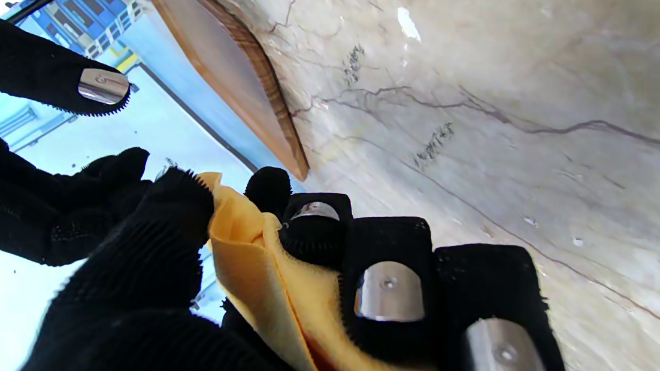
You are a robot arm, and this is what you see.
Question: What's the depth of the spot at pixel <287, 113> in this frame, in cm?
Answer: 30.6

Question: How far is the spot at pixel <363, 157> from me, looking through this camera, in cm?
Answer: 22.7

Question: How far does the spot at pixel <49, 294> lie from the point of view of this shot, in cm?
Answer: 47.4

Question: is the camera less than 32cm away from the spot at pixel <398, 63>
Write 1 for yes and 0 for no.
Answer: 1

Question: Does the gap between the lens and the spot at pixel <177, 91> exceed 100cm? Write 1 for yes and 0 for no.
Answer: 0

